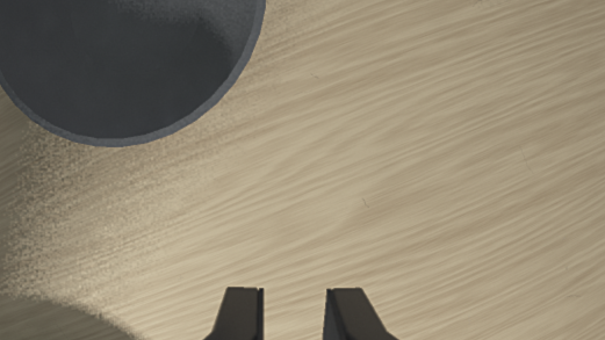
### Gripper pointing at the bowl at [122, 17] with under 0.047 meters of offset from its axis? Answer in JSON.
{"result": false}

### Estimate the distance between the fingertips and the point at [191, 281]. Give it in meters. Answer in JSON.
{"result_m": 0.093}

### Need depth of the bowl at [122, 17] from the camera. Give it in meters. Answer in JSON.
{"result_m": 0.177}

